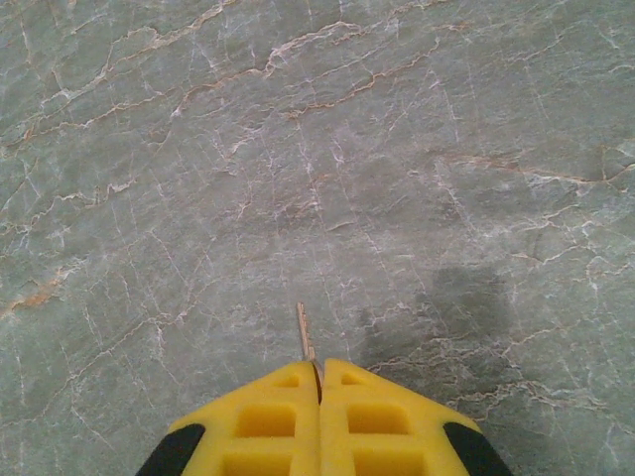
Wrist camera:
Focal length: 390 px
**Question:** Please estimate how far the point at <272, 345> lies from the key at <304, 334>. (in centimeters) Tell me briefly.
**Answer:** Around 1.3 centimeters, point to point.

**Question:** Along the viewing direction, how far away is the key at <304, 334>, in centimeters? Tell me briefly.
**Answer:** The key at <304, 334> sits about 13.9 centimeters away.

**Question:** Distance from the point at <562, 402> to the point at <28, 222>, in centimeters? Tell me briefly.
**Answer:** Approximately 24.0 centimeters.

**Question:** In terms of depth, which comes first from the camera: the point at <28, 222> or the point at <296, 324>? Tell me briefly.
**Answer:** It looks like the point at <296, 324> is nearer.

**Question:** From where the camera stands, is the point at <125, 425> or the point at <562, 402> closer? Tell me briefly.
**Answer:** Going with the point at <562, 402>.

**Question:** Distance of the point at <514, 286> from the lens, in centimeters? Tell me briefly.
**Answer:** 12.1 centimeters from the camera.

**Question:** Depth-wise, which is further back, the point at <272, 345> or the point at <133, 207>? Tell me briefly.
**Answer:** My answer is the point at <133, 207>.

